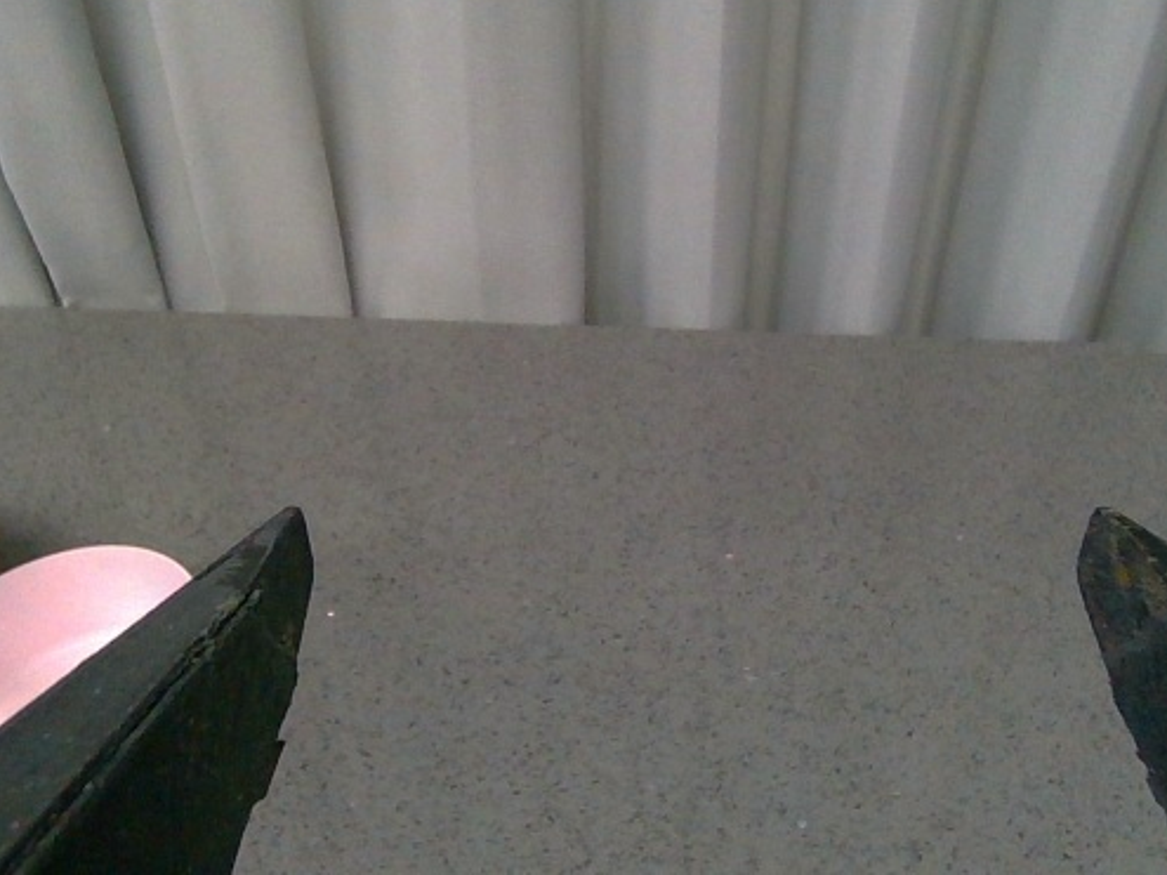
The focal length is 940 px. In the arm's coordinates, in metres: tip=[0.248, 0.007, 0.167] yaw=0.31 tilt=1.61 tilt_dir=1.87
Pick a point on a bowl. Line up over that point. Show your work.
Bowl: pixel (29, 626)
Where the gripper would land: below the image
Offset right in the image ≈ -0.273 m
Offset up in the image ≈ 0.230 m
Image right, in the arm's axes = (cos(yaw), sin(yaw)) = (cos(0.31), sin(0.31)) = (0.952, 0.305)
Image up, in the arm's axes = (-sin(yaw), cos(yaw)) = (-0.305, 0.952)
Move = offset right × image right + offset up × image up = -0.273 × (0.952, 0.305) + 0.230 × (-0.305, 0.952) = (-0.330, 0.136) m
Goal = tip + move = (0.248, 0.007) + (-0.330, 0.136) = (-0.082, 0.143) m
Distance to move = √((-0.330)² + 0.136²) = 0.357 m
Lined up before moving (within 0.02 m)? 0.357 ≥ 0.02, so no
